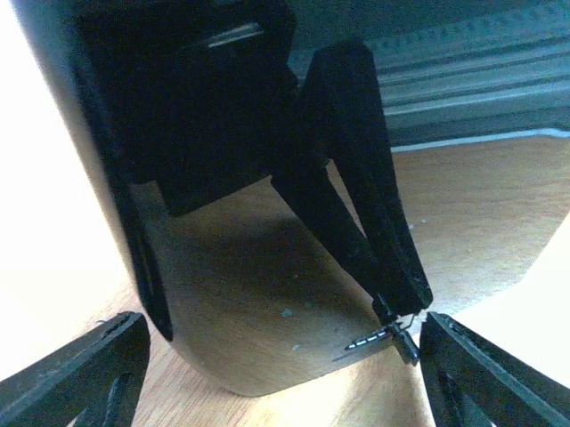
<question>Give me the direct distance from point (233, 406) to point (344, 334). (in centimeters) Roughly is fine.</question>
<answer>Around 5 centimeters.</answer>
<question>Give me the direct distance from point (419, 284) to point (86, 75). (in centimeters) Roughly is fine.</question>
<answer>Around 7 centimeters.</answer>
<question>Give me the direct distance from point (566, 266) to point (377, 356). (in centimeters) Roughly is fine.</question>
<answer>Around 7 centimeters.</answer>
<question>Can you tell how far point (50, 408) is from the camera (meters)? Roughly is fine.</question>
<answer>Around 0.06 meters.</answer>
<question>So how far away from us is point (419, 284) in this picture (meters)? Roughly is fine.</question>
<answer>0.07 meters, roughly.</answer>
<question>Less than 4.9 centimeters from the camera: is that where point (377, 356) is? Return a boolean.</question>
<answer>false</answer>
